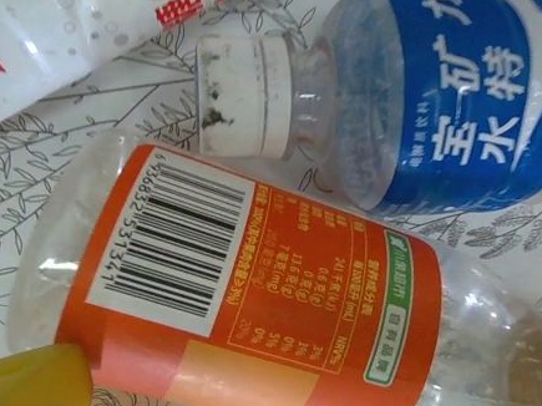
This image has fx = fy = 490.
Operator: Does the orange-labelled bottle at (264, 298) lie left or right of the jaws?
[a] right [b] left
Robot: b
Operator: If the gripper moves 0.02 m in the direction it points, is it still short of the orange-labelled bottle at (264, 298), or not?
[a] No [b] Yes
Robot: a
